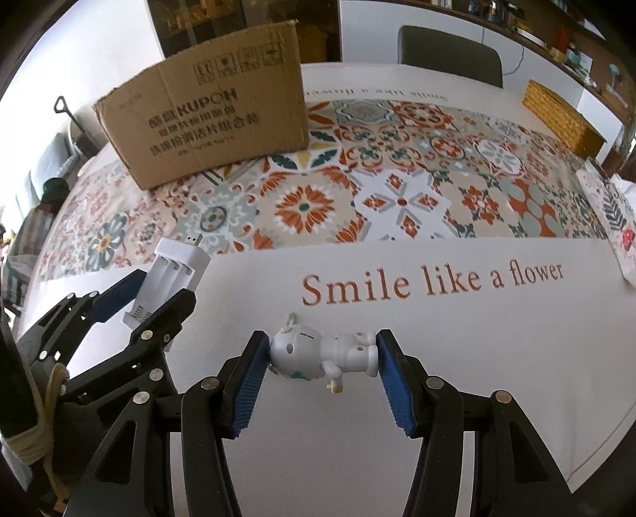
Input: How far away from the viewer does the spot at (389,249) sit? A rough figure will do.
Output: 19 cm
Input: What's the distance to the spot at (375,319) from the camera position? A rough figure will do.
Output: 17 cm
Input: Tell me how much more distant the spot at (288,139) is than the spot at (120,366). A rough figure will do.
Output: 16 cm
Input: How much distance separates the camera from the spot at (201,238)? A rough figure will do.
Output: 21 cm
Input: Okay, the spot at (400,208) versus the spot at (134,374): which one's closer to the camera?
Output: the spot at (134,374)
Input: Please give distance of the spot at (134,374) from the spot at (389,249). A rough figure will do.
Output: 19 cm
